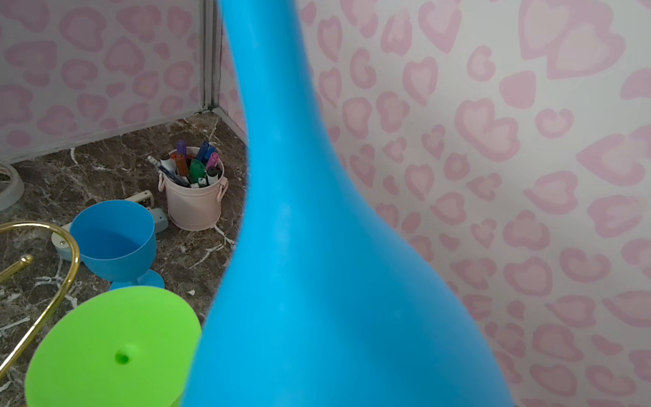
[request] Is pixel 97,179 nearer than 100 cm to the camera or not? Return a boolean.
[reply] True
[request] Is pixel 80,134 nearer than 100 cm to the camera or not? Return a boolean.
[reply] True
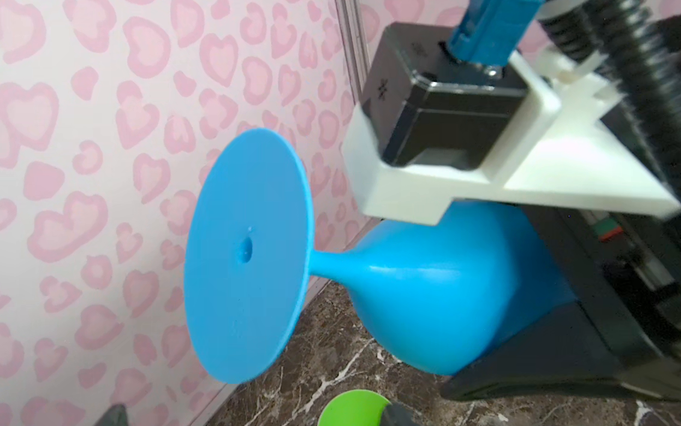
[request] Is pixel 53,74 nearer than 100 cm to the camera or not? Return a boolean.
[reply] True
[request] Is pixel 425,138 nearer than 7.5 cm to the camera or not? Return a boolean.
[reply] False
